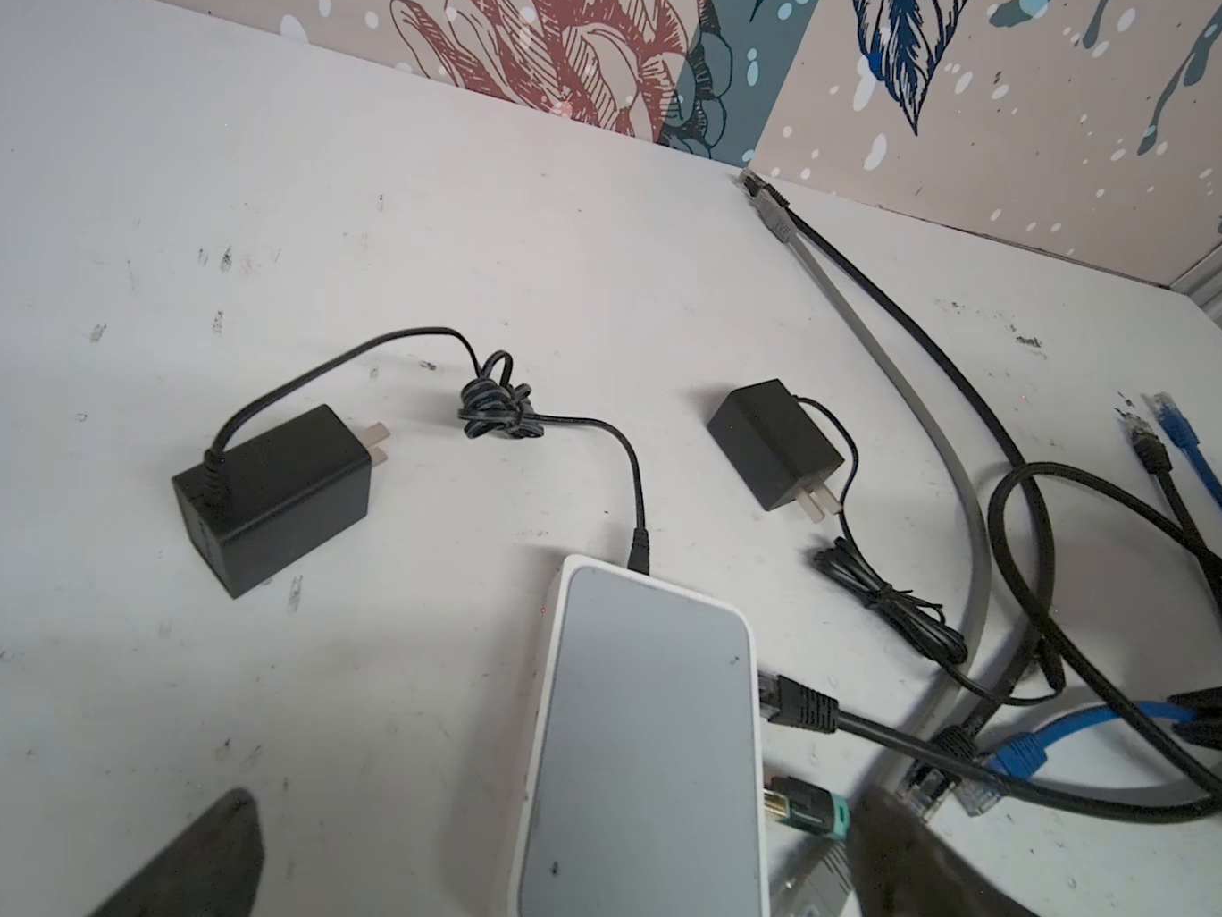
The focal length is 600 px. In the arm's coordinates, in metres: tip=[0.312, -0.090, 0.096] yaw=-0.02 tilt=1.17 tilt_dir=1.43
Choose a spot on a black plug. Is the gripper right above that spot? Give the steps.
Black plug: pixel (277, 494)
Spot straight below the gripper: (449, 892)
Gap right in the image ≈ -0.063 m
Gap up in the image ≈ 0.083 m
Image right, in the arm's axes = (cos(yaw), sin(yaw)) = (cos(-0.02), sin(-0.02)) = (1.000, -0.020)
Image up, in the arm's axes = (-sin(yaw), cos(yaw)) = (0.020, 1.000)
Move = gap right * image right + gap up * image up = -0.063 * (1.000, -0.020) + 0.083 * (0.020, 1.000) = (-0.061, 0.084) m
New position = tip + move = (0.312, -0.090) + (-0.061, 0.084) = (0.251, -0.006) m
Length of the move = sqrt((-0.061)^2 + 0.084^2) = 0.104 m
Lined up (within 0.02 m)? 0.104 >= 0.02, so no
